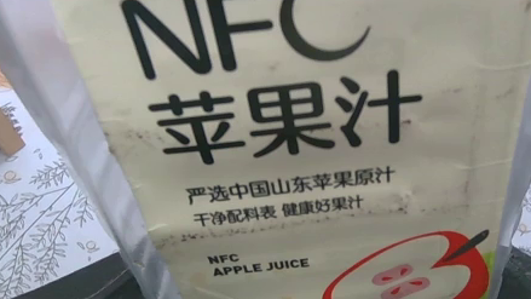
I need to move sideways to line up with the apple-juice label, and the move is 0.2 centimeters left.
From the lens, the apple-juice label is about 5.2 centimeters away.
